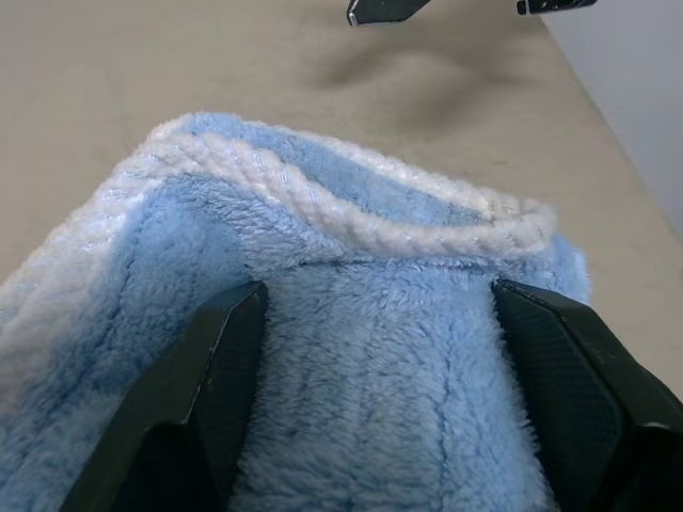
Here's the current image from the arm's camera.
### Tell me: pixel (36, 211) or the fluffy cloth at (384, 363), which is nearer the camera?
fluffy cloth at (384, 363)

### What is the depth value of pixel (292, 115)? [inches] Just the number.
7.2

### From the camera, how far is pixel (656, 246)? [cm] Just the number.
13.8

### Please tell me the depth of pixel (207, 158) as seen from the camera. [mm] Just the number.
97

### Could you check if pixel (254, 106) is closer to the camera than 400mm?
yes

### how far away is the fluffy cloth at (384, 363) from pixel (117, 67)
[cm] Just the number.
21.0

